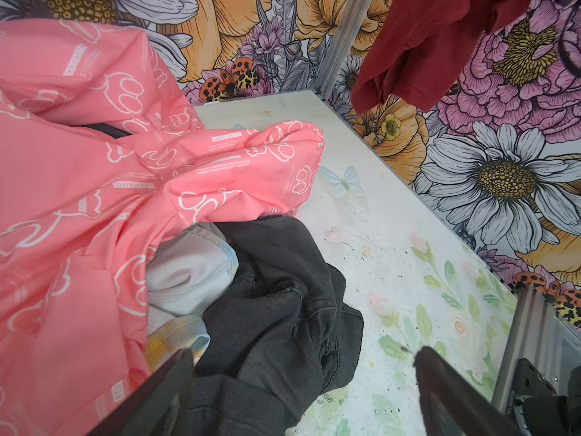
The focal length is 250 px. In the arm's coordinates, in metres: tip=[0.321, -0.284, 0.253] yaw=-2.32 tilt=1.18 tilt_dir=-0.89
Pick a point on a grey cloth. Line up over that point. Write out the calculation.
Grey cloth: pixel (286, 314)
Going straight down, the gripper lands at: (234, 412)
Error right in the picture ~ 0.038 m
Error up in the picture ~ 0.079 m
Picture right, in the arm's axes = (cos(yaw), sin(yaw)) = (cos(-2.32), sin(-2.32)) = (-0.681, -0.732)
Picture up, in the arm's axes = (-sin(yaw), cos(yaw)) = (0.732, -0.681)
Move = error right * picture right + error up * picture up = 0.038 * (-0.681, -0.732) + 0.079 * (0.732, -0.681) = (0.032, -0.082) m
Goal = tip + move = (0.321, -0.284) + (0.032, -0.082) = (0.353, -0.366) m
Distance to move = sqrt(0.032**2 + (-0.082)**2) = 0.088 m
Lined up already (within 0.02 m)? 0.088 >= 0.02, so no
